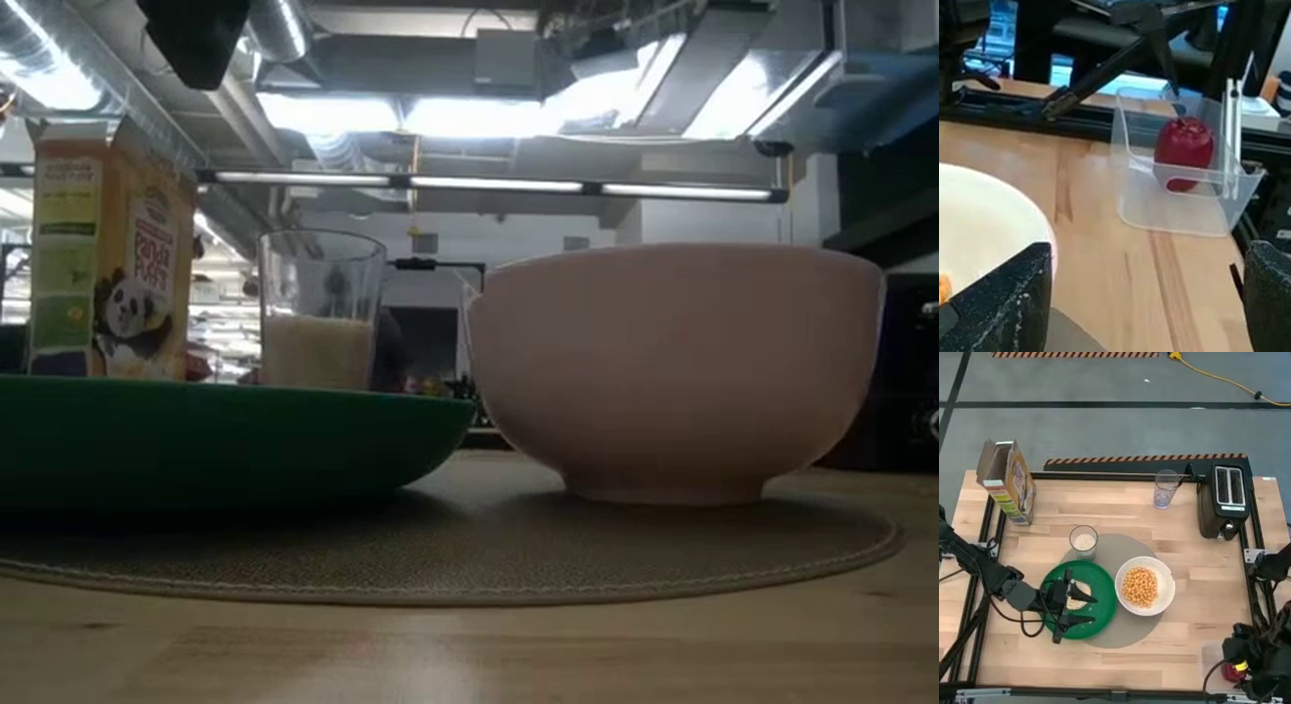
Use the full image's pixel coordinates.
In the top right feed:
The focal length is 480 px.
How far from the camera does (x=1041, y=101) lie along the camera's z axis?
2.141ft

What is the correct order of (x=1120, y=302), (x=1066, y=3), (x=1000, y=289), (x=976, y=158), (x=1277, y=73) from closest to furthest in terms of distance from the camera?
(x=1000, y=289)
(x=1120, y=302)
(x=976, y=158)
(x=1066, y=3)
(x=1277, y=73)

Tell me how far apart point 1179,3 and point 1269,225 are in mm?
395

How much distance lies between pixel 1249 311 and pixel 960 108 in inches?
22.23

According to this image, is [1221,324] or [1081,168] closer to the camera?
[1221,324]

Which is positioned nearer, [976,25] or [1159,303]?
[1159,303]

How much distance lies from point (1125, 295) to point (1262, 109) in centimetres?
242.8

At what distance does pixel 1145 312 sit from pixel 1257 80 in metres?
2.56

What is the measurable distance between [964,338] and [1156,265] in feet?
1.27

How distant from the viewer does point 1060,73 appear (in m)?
0.95

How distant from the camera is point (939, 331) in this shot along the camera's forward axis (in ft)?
0.21

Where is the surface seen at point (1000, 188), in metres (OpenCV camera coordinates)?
(-0.082, 0.009, 0.337)

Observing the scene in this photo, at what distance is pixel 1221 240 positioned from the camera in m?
0.49

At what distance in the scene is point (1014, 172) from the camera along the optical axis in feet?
1.74

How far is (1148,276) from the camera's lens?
427 millimetres

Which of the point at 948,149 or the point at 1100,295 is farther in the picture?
the point at 948,149

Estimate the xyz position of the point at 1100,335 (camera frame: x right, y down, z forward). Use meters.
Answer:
(-0.012, 0.120, 0.358)

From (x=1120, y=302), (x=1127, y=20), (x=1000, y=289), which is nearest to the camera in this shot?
(x=1000, y=289)

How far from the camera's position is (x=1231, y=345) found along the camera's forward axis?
377mm

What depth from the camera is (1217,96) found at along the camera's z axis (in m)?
0.61

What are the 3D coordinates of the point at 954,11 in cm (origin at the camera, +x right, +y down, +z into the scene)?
(-18.3, -18.8, 53.5)

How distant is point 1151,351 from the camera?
356mm

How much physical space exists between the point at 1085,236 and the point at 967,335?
396 mm
